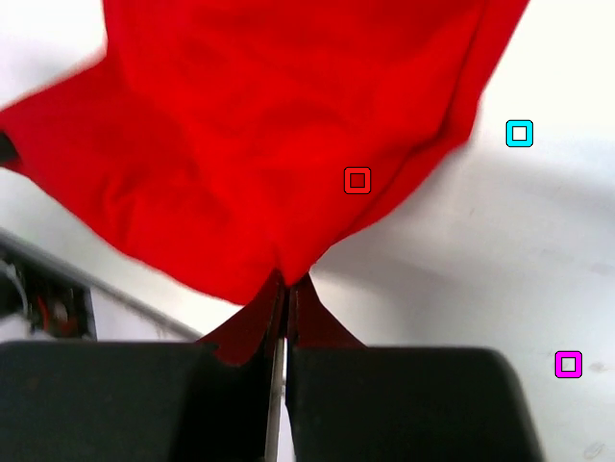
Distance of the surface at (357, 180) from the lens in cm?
18.8
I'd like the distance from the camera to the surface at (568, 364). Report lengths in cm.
19.0
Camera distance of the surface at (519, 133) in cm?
17.0
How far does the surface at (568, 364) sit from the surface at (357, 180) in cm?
14.3
